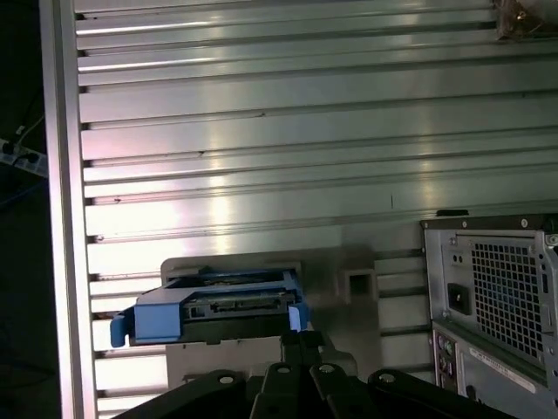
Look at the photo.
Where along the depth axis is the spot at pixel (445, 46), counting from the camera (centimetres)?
Its depth is about 37.1 centimeters.
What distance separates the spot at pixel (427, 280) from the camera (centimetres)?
It's 35.5 centimeters away.
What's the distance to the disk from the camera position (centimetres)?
Somewhere near 20.4 centimeters.
